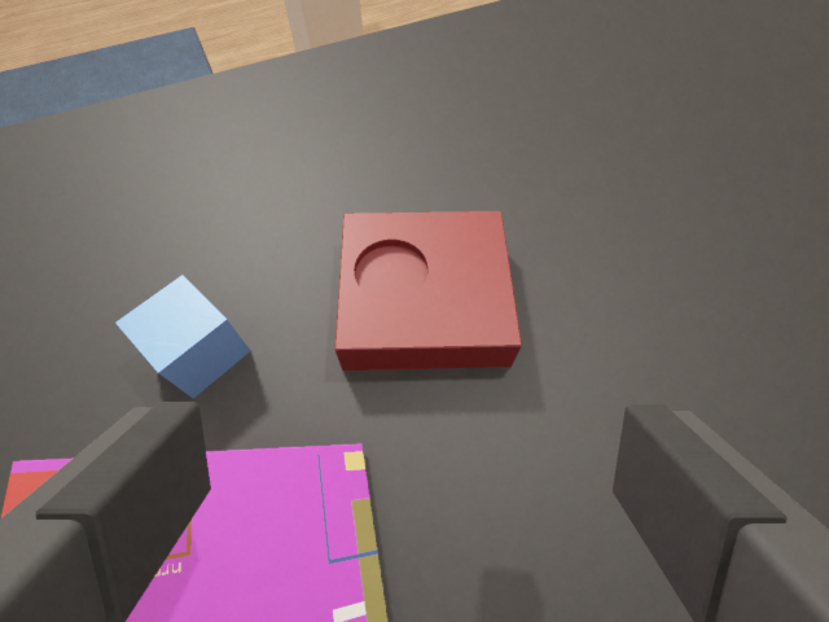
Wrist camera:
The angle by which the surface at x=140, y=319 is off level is 0°.
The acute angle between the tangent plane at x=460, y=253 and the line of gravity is 90°.
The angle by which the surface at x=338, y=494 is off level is 34°.
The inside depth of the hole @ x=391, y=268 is 0.005 metres.
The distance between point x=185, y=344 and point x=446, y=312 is 0.102 metres.
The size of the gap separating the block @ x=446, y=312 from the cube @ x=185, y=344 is 0.042 metres.
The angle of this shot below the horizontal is 61°.
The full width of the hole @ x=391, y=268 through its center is 0.032 metres.
